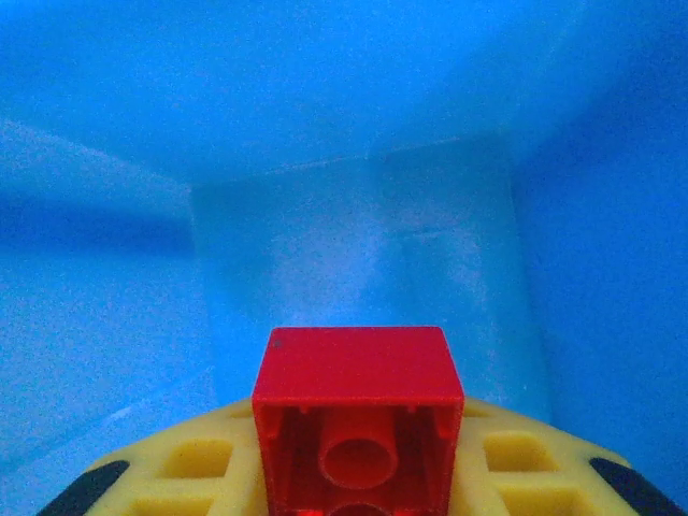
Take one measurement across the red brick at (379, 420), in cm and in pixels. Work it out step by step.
Physical span ≈ 2.9 cm
Endpoints: (255, 420), (460, 420)
Span in the image = 460 - 255 = 205 px
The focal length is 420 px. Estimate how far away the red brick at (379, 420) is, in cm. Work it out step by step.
Distance = focal length · physical span / span in the image = 420 · 2.9 / 205 = 5.9 cm
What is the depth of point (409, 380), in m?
0.062
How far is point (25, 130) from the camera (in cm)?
10.0
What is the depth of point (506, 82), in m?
0.114
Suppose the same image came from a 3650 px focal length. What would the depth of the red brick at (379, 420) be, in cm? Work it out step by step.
Distance = focal length · physical span / span in the image = 3650 · 2.9 / 205 = 51.6 cm
